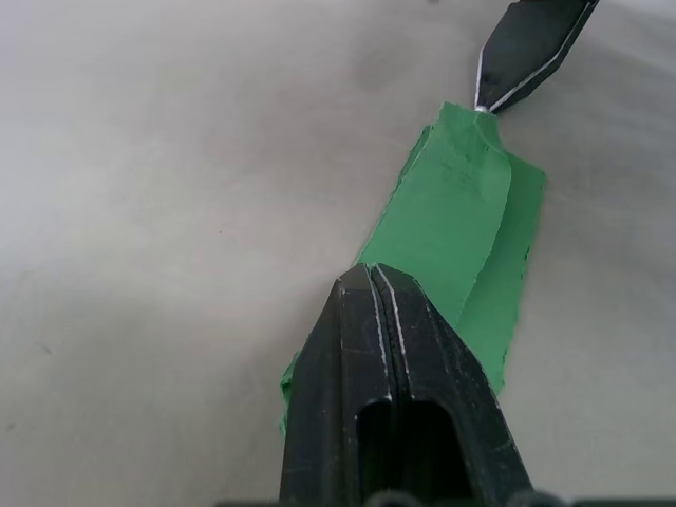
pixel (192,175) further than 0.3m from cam no
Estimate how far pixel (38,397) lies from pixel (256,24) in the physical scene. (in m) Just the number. 0.133
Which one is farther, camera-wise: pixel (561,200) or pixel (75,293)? pixel (561,200)
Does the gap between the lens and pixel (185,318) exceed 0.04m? yes
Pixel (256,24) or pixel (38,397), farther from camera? pixel (256,24)
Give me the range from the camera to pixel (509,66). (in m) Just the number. 0.139
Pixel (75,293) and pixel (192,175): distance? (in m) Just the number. 0.041
